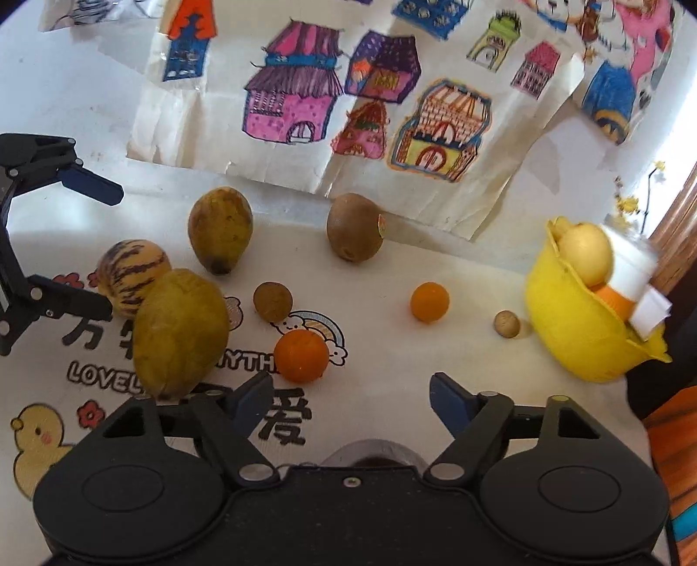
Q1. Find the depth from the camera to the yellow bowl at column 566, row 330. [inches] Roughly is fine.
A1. 11 inches

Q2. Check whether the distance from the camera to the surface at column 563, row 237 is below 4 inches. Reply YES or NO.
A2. NO

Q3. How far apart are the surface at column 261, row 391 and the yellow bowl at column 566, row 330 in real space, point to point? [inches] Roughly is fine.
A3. 11 inches

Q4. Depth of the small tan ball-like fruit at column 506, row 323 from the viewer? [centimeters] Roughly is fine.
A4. 30 centimeters

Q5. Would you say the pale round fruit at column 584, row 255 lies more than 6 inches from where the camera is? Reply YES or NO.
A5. YES

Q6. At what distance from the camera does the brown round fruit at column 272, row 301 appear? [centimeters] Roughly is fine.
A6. 21 centimeters

